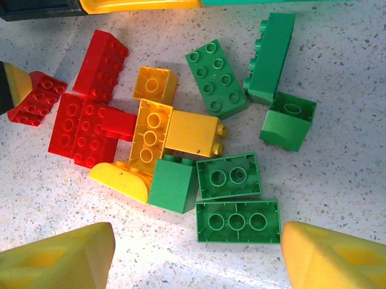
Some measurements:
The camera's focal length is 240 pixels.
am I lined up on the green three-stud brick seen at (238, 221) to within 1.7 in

no

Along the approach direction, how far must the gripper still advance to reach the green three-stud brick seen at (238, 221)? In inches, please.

2.8

